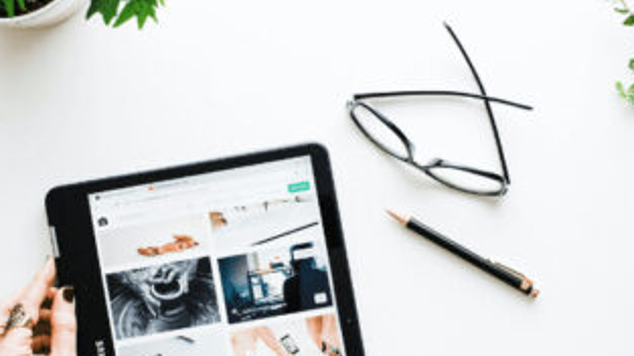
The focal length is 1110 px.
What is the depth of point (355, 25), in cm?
86.3
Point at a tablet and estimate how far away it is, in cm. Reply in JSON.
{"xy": [207, 334], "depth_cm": 84.7}
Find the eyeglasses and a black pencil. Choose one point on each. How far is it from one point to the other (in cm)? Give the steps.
Eyeglasses: pixel (436, 166), depth ≈ 85.1 cm
Black pencil: pixel (470, 255), depth ≈ 84.9 cm
Difference across the image ≈ 7.3 cm
Depth difference = 85.1 − 84.9 = 0.2 cm
Distance = √(difference across the image² + depth difference²) = √(7.3² + 0.2²) = 7.3 cm
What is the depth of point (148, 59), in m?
0.864
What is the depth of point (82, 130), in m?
0.863
